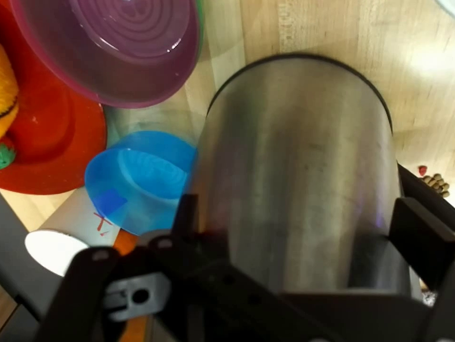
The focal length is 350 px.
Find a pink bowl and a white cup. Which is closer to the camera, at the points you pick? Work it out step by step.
Pink bowl: pixel (117, 45), depth ≈ 25.1 cm
White cup: pixel (75, 229), depth ≈ 32.5 cm
Comparison: 25.1 < 32.5
Closer: pink bowl
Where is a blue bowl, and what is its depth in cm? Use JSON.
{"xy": [136, 174], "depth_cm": 36.5}
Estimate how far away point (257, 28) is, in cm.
23.7
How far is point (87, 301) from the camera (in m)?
0.086
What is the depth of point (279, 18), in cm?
23.0
